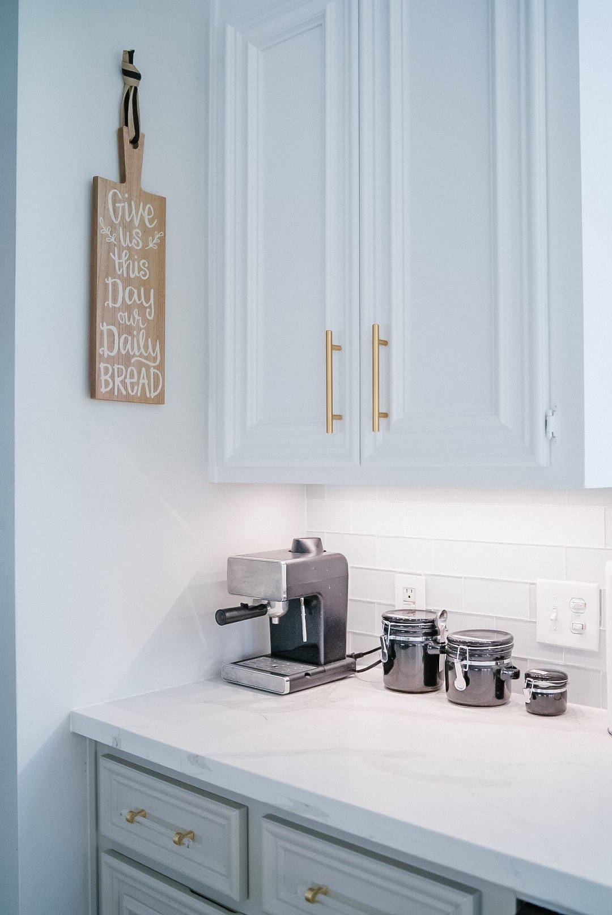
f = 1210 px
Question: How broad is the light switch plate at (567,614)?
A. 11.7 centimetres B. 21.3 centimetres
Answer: A

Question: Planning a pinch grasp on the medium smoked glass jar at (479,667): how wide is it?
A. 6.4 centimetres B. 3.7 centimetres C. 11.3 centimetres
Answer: C

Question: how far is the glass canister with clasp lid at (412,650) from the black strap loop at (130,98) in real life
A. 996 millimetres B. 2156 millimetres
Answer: A

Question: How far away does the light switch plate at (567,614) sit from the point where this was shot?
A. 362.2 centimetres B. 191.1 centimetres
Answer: B

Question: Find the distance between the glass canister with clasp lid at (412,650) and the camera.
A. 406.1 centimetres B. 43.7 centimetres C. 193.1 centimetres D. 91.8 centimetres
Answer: C

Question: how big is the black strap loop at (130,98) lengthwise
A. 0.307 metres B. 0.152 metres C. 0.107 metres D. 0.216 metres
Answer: B

